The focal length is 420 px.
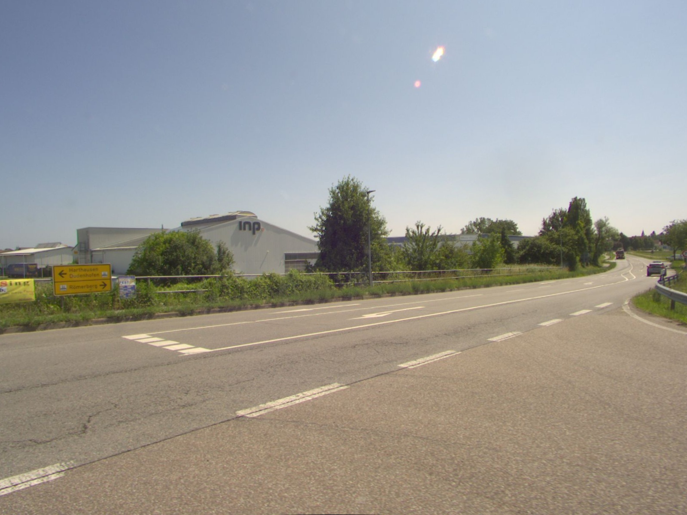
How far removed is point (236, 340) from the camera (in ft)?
28.7

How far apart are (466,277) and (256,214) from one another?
33451 millimetres

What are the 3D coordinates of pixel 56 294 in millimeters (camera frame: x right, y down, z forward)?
(-9841, 1216, 14119)

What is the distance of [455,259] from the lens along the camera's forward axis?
37900 mm

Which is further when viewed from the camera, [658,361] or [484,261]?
[484,261]

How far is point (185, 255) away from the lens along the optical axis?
28.5 metres

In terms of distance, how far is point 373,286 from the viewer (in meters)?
26.8

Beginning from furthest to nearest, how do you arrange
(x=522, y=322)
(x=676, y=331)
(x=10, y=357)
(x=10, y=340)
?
(x=522, y=322)
(x=676, y=331)
(x=10, y=340)
(x=10, y=357)

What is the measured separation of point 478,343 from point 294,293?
45.9 ft

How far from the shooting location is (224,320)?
12.7 m

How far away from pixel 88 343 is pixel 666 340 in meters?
11.8

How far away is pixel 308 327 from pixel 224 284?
912cm

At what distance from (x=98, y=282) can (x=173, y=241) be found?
46.1 feet

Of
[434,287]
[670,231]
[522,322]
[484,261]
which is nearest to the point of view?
[522,322]

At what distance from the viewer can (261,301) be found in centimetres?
1722

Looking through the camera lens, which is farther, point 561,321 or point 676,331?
point 561,321

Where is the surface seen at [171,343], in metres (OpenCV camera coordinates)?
(-3.50, 1.68, 8.46)

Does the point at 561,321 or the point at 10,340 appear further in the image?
the point at 561,321

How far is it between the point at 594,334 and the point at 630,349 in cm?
183

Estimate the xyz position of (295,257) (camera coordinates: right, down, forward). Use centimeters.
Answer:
(-732, -4, 6406)

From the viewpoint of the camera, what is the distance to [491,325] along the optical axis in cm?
1103

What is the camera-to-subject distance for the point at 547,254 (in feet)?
228

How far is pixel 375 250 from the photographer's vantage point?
27.9 metres
